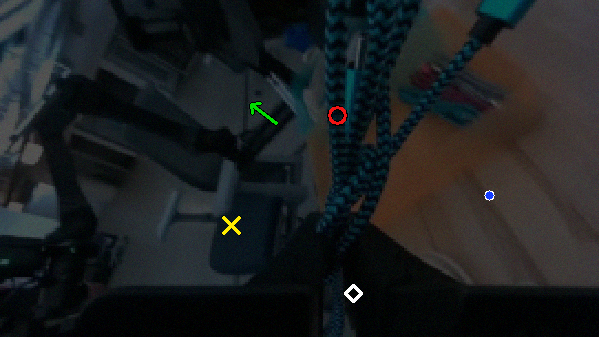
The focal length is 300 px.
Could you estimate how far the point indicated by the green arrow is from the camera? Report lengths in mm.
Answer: about 3167 mm
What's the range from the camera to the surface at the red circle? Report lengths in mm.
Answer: about 73 mm
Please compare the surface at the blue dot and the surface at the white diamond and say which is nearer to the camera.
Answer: the surface at the white diamond
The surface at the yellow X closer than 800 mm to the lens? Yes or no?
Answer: no
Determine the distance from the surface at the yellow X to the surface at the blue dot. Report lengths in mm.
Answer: about 1172 mm
